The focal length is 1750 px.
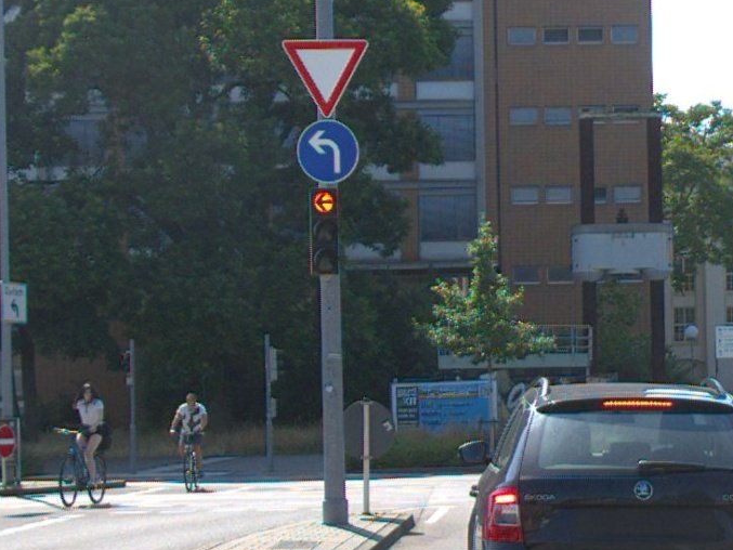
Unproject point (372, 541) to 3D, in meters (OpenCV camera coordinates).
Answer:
(0.05, 2.22, 15.32)

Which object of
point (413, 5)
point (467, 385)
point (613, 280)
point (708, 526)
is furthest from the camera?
point (613, 280)

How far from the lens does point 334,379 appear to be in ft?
207

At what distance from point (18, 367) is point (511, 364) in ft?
82.0

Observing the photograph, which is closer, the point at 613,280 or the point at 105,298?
the point at 105,298

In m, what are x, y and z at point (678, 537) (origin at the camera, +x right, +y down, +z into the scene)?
(1.50, 1.21, 8.32)

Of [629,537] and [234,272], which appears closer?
[629,537]

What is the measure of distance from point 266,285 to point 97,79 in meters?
9.65

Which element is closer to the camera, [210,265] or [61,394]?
[210,265]

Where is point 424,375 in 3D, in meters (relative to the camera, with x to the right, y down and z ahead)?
(2.09, 3.41, 62.82)

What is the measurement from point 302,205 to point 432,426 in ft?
27.3

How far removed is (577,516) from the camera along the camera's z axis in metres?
8.31

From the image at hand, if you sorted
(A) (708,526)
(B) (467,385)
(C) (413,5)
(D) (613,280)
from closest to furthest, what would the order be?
1. (A) (708,526)
2. (B) (467,385)
3. (C) (413,5)
4. (D) (613,280)

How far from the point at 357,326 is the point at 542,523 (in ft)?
160

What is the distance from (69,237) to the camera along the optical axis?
54.6 m

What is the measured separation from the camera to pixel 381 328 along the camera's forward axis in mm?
63737

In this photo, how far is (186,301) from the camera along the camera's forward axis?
182ft

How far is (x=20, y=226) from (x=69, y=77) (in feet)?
15.2

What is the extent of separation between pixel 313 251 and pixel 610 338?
15.1 meters

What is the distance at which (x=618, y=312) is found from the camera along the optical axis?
70.1 m

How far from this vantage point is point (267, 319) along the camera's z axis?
56.9m

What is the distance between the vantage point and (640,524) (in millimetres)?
8395

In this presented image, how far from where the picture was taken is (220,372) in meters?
61.3
